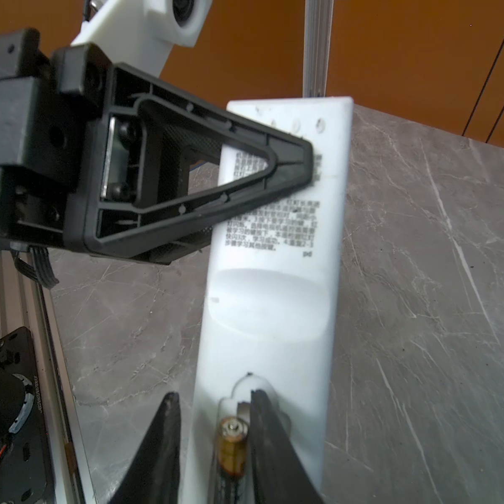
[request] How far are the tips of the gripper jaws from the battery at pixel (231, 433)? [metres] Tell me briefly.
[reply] The distance separating the battery at pixel (231, 433) from the fingertips is 0.010 metres.
